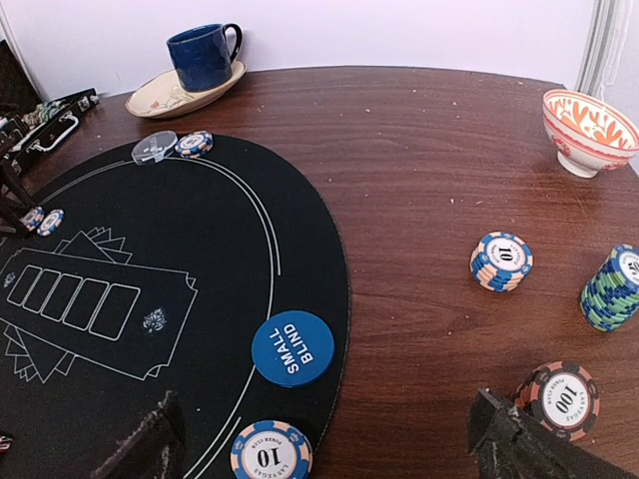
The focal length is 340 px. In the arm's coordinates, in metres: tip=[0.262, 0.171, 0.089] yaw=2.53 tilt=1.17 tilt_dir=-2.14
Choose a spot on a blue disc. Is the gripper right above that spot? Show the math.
Blue disc: pixel (294, 344)
Going straight down, the gripper lands at: (347, 449)
Error right in the picture ≈ -0.028 m
Error up in the picture ≈ 0.061 m
Picture right, in the arm's axes = (cos(yaw), sin(yaw)) = (cos(2.53), sin(2.53)) = (-0.819, 0.574)
Picture up, in the arm's axes = (-sin(yaw), cos(yaw)) = (-0.574, -0.819)
Move = error right × picture right + error up × picture up = -0.028 × (-0.819, 0.574) + 0.061 × (-0.574, -0.819) = (-0.012, -0.066) m
Goal = tip + move = (0.262, 0.171) + (-0.012, -0.066) = (0.250, 0.105) m
Distance to move = √((-0.012)² + (-0.066)²) = 0.067 m
Lined up (within 0.02 m)? 0.067 ≥ 0.02, so no
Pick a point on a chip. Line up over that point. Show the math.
Chip: pixel (272, 448)
Going straight down, the gripper lands at: (347, 449)
Error right in the picture ≈ -0.036 m
Error up in the picture ≈ -0.001 m
Picture right, in the arm's axes = (cos(yaw), sin(yaw)) = (cos(2.53), sin(2.53)) = (-0.819, 0.574)
Picture up, in the arm's axes = (-sin(yaw), cos(yaw)) = (-0.574, -0.819)
Move = error right × picture right + error up × picture up = -0.036 × (-0.819, 0.574) + (-0.001) × (-0.574, -0.819) = (0.030, -0.020) m
Goal = tip + move = (0.262, 0.171) + (0.030, -0.020) = (0.292, 0.151) m
Distance to move = √(0.030² + (-0.020)²) = 0.036 m
Lined up before moving (within 0.02 m)? 0.036 ≥ 0.02, so no
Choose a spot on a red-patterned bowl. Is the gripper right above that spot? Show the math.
Red-patterned bowl: pixel (593, 144)
Going straight down, the gripper lands at: (347, 449)
Error right in the picture ≈ 0.229 m
Error up in the picture ≈ 0.182 m
Picture right, in the arm's axes = (cos(yaw), sin(yaw)) = (cos(2.53), sin(2.53)) = (-0.819, 0.574)
Picture up, in the arm's axes = (-sin(yaw), cos(yaw)) = (-0.574, -0.819)
Move = error right × picture right + error up × picture up = 0.229 × (-0.819, 0.574) + 0.182 × (-0.574, -0.819) = (-0.292, -0.018) m
Goal = tip + move = (0.262, 0.171) + (-0.292, -0.018) = (-0.030, 0.153) m
Distance to move = √((-0.292)² + (-0.018)²) = 0.293 m
Lined up (within 0.02 m)? 0.293 ≥ 0.02, so no
